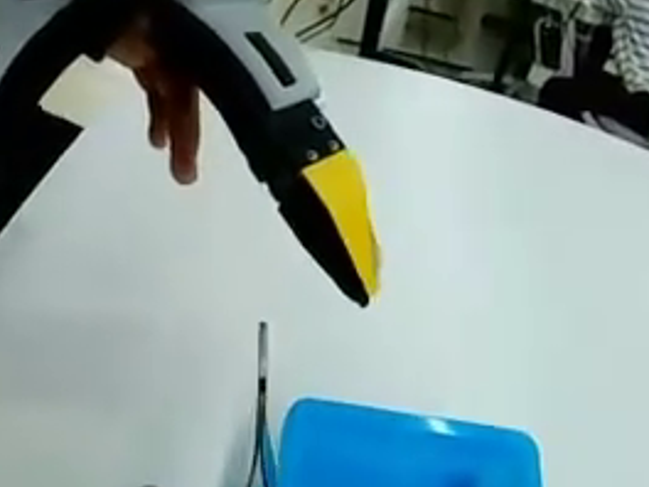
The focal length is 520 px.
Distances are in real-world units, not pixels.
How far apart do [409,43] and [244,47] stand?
306.6 centimetres

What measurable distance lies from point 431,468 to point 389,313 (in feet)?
0.38

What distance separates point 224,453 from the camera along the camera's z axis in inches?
9.62

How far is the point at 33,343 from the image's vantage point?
264mm

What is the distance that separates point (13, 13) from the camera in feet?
0.47

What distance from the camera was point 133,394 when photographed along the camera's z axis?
0.843 feet

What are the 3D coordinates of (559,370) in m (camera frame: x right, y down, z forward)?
(0.167, 0.085, 0.331)

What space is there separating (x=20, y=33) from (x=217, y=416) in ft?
0.68

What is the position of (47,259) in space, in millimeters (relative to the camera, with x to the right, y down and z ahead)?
(-183, 9, 312)

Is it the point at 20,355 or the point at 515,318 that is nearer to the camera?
the point at 20,355

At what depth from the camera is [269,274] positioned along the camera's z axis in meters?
0.34

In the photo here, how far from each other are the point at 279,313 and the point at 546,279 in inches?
8.94

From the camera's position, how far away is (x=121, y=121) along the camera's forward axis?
44.8 centimetres

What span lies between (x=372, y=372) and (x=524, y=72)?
229.9 cm

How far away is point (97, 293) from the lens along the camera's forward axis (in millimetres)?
301

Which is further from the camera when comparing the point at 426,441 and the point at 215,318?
the point at 215,318

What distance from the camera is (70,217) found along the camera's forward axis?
345 millimetres

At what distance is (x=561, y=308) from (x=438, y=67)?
100.06 inches

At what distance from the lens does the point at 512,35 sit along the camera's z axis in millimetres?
1791

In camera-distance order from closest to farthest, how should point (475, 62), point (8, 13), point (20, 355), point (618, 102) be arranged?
point (8, 13) < point (20, 355) < point (618, 102) < point (475, 62)

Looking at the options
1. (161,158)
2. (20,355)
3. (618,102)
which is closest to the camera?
(20,355)

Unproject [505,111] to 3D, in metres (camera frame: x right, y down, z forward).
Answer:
(0.235, -0.170, 0.630)

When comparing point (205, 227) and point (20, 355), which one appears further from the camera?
point (205, 227)
